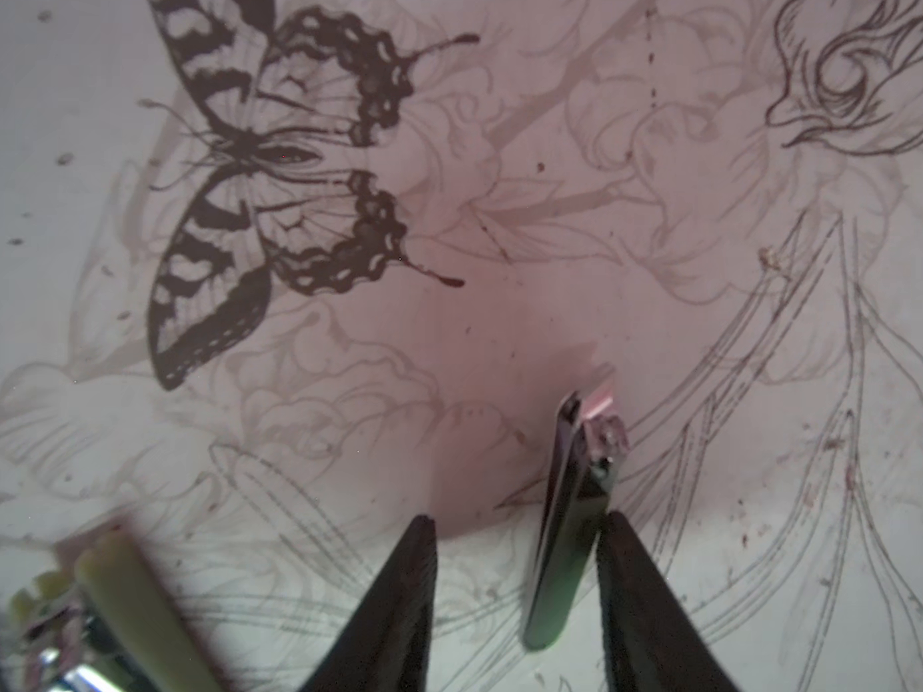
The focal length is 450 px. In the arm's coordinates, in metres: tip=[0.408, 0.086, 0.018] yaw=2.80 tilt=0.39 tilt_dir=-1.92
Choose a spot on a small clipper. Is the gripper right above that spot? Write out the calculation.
Small clipper: at (591, 446)
Going straight down, the gripper lands at: (520, 524)
Offset right in the picture ≈ 0.015 m
Offset up in the picture ≈ 0.020 m
Picture right, in the arm's axes = (cos(yaw), sin(yaw)) = (cos(2.80), sin(2.80)) = (-0.942, 0.335)
Picture up, in the arm's axes = (-sin(yaw), cos(yaw)) = (-0.335, -0.942)
Move = offset right × picture right + offset up × picture up = 0.015 × (-0.942, 0.335) + 0.020 × (-0.335, -0.942) = (-0.021, -0.014) m
Goal = tip + move = (0.408, 0.086) + (-0.021, -0.014) = (0.387, 0.072) m
Length of the move = √((-0.021)² + (-0.014)²) = 0.025 m
Lined up (within 0.02 m)? 0.025 ≥ 0.02, so no
